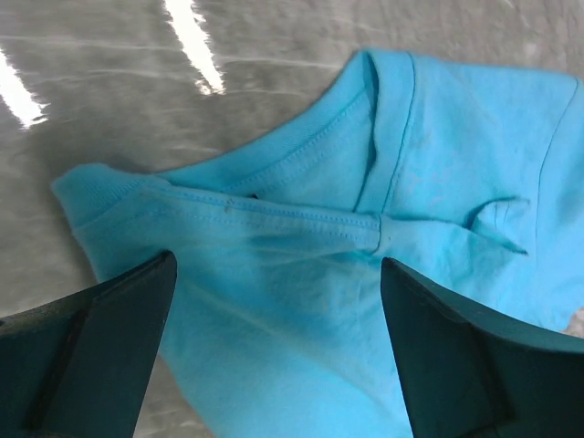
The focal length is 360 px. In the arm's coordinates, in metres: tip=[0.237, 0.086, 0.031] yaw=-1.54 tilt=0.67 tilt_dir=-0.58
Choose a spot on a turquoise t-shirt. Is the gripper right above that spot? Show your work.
Turquoise t-shirt: pixel (441, 166)
Where the gripper would land: (263, 249)
Gap right in the picture ≈ 0.100 m
Gap up in the picture ≈ 0.031 m
Picture right, in the arm's axes = (cos(yaw), sin(yaw)) = (cos(-1.54), sin(-1.54)) = (0.031, -1.000)
Picture up, in the arm's axes = (-sin(yaw), cos(yaw)) = (1.000, 0.031)
Move = gap right × picture right + gap up × picture up = 0.100 × (0.031, -1.000) + 0.031 × (1.000, 0.031) = (0.034, -0.099) m
Target = tip + move = (0.237, 0.086) + (0.034, -0.099) = (0.271, -0.013) m
Length of the move = √(0.034² + (-0.099)²) = 0.105 m
Lined up (within 0.02 m)? 0.105 ≥ 0.02, so no
